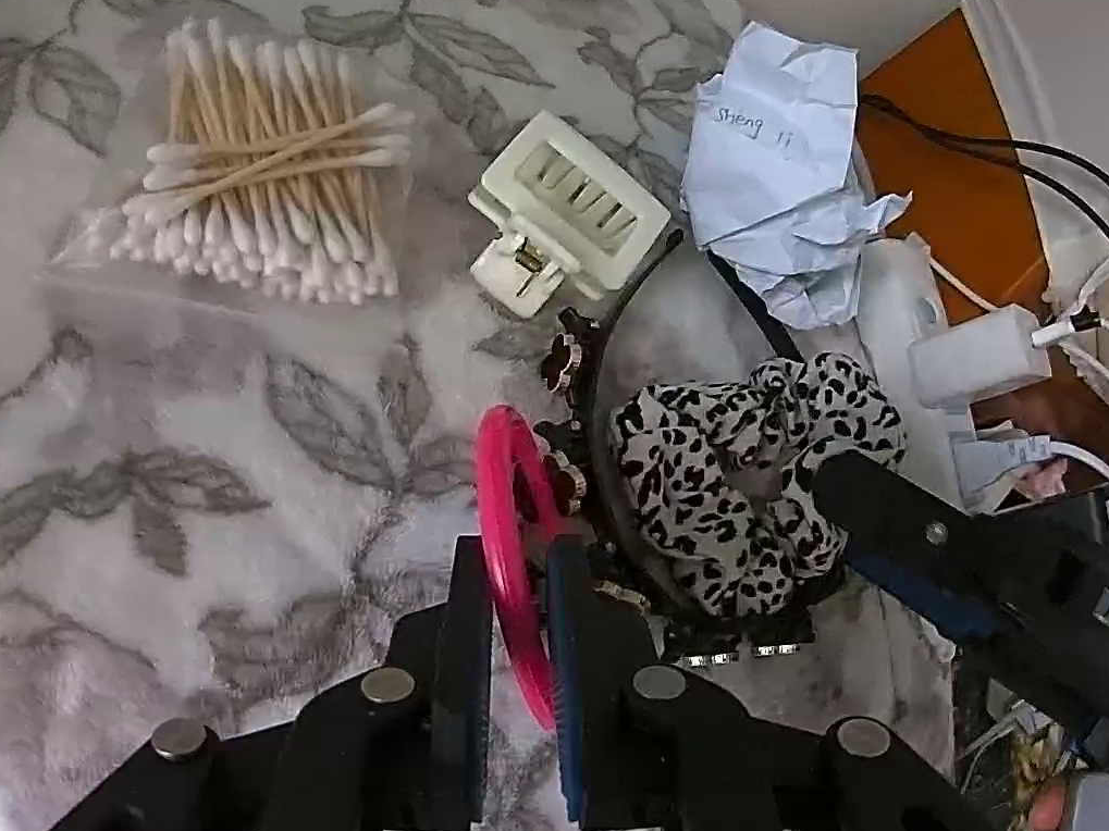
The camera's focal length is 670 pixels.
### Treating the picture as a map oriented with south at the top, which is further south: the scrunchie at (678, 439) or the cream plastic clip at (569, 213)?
The cream plastic clip.

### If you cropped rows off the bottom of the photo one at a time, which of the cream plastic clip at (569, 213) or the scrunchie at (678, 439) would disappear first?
The scrunchie.

